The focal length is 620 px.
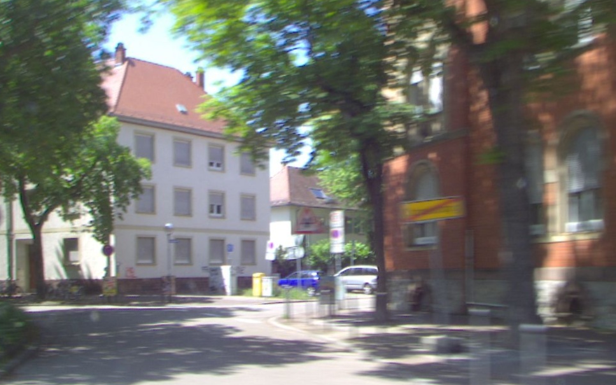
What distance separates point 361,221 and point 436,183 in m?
28.5

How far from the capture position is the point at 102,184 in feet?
98.8

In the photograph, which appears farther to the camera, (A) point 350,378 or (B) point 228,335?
(B) point 228,335

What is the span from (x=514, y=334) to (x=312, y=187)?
47487 mm

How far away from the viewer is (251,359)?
10665 mm

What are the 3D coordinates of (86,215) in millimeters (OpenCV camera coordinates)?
(-11056, 1083, 30851)

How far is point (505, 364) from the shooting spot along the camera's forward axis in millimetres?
9322

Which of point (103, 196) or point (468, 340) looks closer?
point (468, 340)

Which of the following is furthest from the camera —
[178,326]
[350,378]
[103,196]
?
[103,196]

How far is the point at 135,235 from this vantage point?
37264 mm

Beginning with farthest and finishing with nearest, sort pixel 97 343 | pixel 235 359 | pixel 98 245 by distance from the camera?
pixel 98 245, pixel 97 343, pixel 235 359

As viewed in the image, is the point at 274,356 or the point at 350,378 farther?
the point at 274,356

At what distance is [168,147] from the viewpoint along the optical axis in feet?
130

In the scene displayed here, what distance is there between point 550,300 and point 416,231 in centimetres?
663

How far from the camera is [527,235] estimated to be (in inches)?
421

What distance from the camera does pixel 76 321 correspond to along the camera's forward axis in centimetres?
1928

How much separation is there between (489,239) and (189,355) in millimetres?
9870

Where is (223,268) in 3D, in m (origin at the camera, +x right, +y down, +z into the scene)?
(-5.10, 4.37, 36.86)

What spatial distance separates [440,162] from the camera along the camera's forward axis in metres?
19.7

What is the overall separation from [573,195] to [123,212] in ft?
90.9

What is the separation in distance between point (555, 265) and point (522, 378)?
7546 millimetres

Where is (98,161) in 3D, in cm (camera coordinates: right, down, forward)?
(-1023, -144, 3058)

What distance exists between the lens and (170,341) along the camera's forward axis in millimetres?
13504
